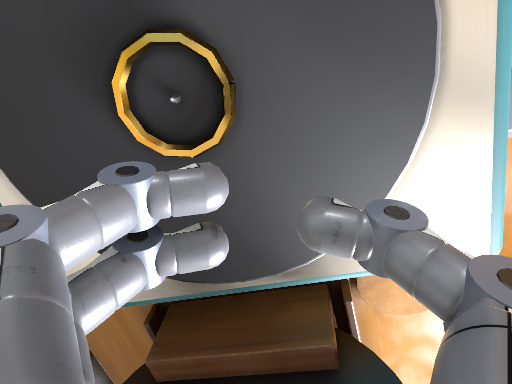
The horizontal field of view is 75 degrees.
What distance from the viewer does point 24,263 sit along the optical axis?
6.0 cm

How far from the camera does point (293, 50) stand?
170 mm

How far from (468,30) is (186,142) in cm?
16.0

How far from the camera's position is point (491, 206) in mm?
209

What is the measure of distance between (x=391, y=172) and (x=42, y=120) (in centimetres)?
21.3

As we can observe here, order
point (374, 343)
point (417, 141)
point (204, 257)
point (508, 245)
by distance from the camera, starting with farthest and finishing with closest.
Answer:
point (508, 245), point (374, 343), point (417, 141), point (204, 257)

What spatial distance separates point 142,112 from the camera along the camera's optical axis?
0.194 meters

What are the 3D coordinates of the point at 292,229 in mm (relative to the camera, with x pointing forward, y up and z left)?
(220, -25, -24)

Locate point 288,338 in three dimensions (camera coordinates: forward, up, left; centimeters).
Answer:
(29.8, -13.1, -2.9)

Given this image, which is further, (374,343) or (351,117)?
(374,343)

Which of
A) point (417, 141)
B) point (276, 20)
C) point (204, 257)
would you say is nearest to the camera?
point (204, 257)

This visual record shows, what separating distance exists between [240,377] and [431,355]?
233 millimetres

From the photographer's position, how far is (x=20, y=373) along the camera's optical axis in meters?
0.042

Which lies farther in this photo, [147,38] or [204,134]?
[204,134]

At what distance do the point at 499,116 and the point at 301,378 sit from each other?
253 millimetres

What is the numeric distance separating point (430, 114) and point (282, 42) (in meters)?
0.087

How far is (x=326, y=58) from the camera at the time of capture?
0.557 ft

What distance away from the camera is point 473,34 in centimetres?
16.7

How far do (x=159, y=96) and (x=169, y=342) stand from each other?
0.828 ft

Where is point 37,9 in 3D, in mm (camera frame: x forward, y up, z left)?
(175, 96, 115)

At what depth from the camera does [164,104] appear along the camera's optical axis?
191mm

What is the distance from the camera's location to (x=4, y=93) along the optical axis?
0.199 m

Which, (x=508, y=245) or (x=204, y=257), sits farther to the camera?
(x=508, y=245)
